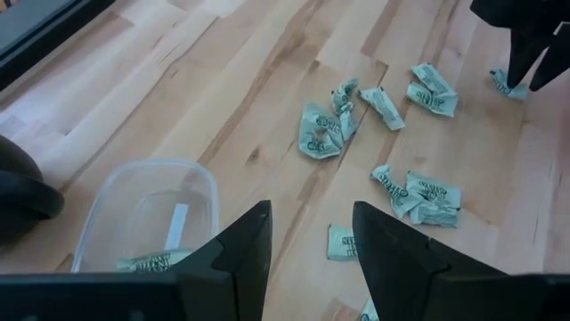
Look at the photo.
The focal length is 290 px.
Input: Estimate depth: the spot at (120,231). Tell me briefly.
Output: Around 26.1 centimetres.
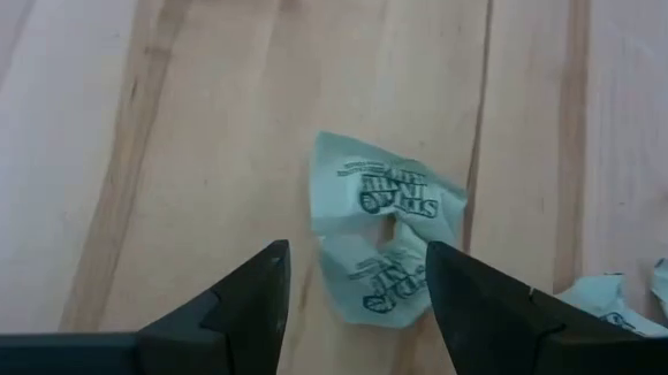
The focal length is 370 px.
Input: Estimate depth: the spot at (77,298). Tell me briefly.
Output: Around 11.8 centimetres.
